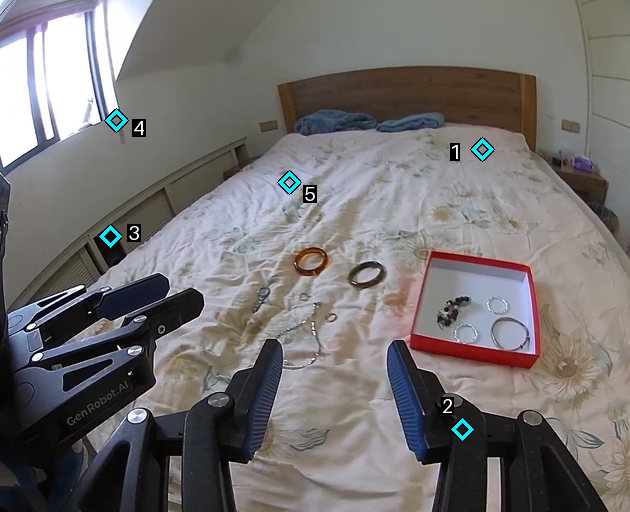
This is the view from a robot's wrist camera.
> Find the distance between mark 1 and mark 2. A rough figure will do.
About 151 cm.
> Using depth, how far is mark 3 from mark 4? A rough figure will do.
Straight line: 68 cm.
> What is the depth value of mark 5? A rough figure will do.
It's about 114 cm away.
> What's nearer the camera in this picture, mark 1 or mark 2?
Mark 2.
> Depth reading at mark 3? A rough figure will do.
I'd estimate 131 cm.
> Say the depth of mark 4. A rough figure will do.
The camera is 119 cm from mark 4.
